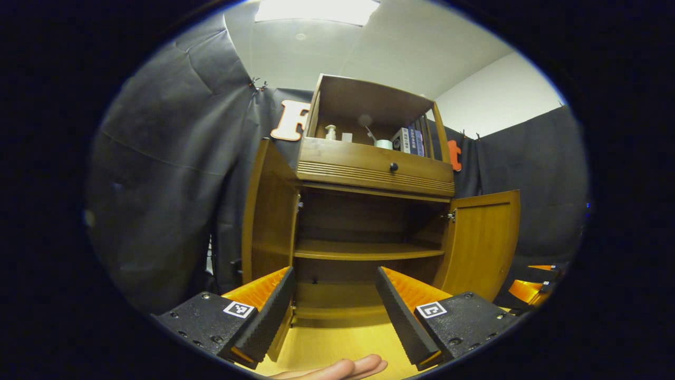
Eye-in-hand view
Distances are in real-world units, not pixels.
* **est. distance the spot at (210, 166) to the spot at (241, 203):** 281mm
* **Euclidean the spot at (415, 155)–the spot at (411, 193):** 151mm
* **the spot at (210, 166) camera range:** 514mm
* **more remote of the spot at (411, 193) and the spot at (337, 294):** the spot at (337, 294)
* **the spot at (337, 294)–the spot at (228, 107) distance:** 1095mm
